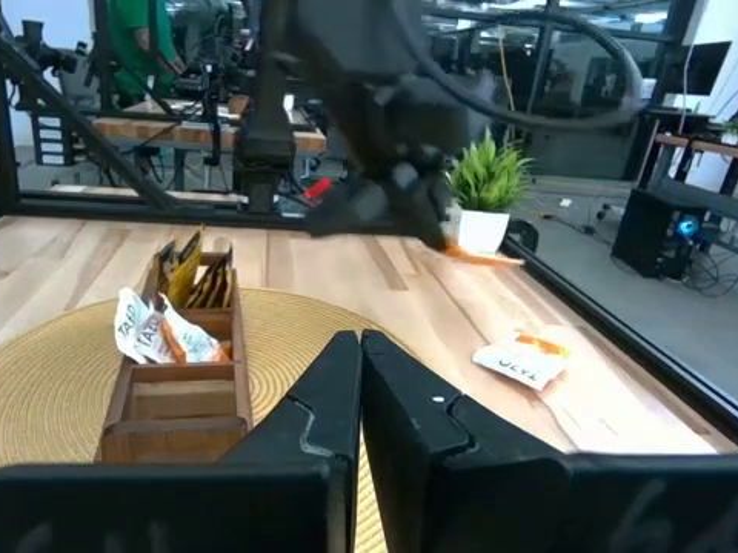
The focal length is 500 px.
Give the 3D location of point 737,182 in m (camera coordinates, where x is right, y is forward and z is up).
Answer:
(2.473, 3.595, 0.639)

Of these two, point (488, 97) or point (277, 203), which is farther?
point (277, 203)

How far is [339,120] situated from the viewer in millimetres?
348

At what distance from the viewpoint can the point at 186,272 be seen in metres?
0.412

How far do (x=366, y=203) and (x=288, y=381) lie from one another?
0.520ft

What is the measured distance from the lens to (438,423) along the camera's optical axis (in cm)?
6.8

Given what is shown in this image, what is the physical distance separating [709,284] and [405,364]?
3983 millimetres

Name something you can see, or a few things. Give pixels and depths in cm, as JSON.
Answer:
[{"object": "mat", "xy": [308, 331], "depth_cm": 46.8}]

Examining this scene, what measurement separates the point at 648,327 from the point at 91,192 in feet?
8.956

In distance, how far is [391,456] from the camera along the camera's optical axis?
8.1 centimetres

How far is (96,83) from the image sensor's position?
2.023 m

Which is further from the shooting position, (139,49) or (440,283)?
(139,49)

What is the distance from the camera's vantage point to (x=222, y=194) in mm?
809

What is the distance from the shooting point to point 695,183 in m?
3.781

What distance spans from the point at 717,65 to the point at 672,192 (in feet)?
3.237

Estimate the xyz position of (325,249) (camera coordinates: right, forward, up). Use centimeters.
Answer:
(-6.1, 68.2, 3.7)

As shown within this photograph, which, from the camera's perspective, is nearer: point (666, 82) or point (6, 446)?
point (6, 446)

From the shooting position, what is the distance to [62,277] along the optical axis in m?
0.510
